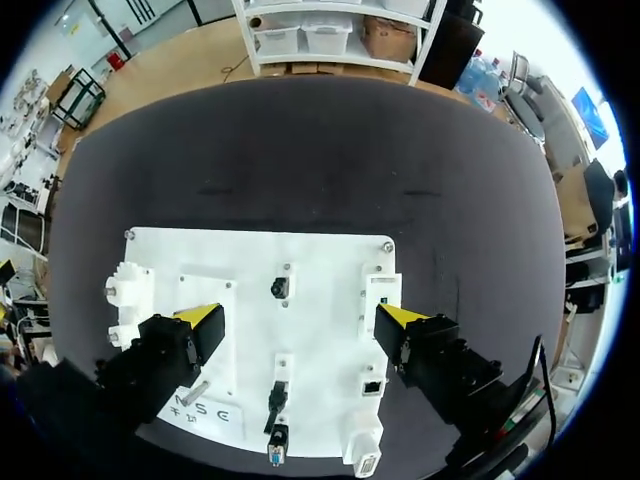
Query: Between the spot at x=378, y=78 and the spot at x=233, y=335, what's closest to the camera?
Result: It's the spot at x=233, y=335.
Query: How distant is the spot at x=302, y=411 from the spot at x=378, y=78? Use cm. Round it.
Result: The distance is about 158 cm.
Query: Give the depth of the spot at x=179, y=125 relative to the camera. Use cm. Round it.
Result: 23 cm from the camera.
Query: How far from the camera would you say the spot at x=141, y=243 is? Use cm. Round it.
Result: About 19 cm.
